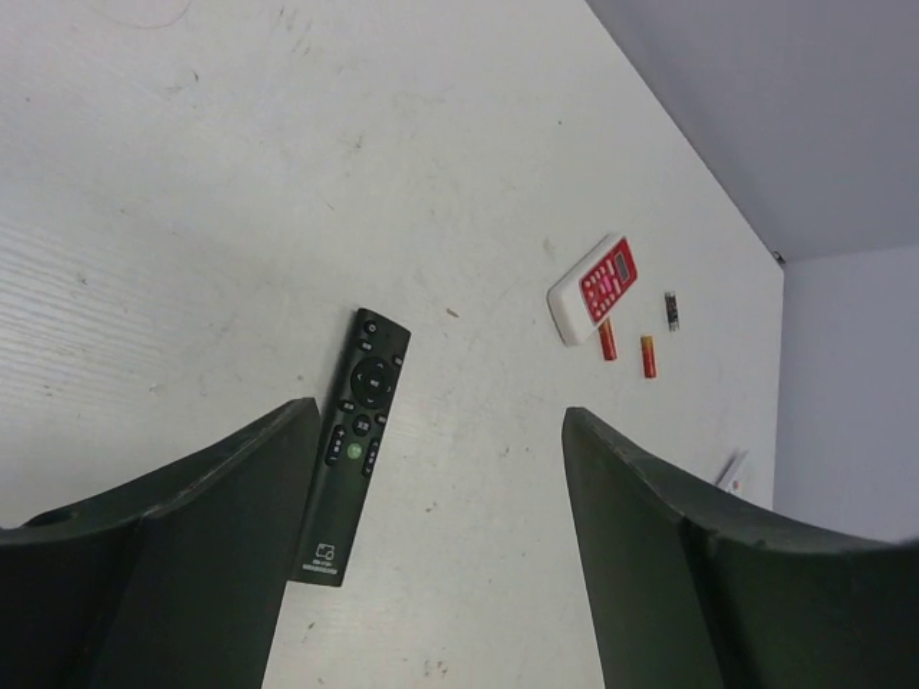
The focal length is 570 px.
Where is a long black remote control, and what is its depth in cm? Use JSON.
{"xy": [368, 372], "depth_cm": 32.3}
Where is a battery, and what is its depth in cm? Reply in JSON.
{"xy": [649, 359], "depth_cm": 57.7}
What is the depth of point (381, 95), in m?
0.36
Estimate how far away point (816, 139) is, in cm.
69.9
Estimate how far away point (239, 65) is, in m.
0.29
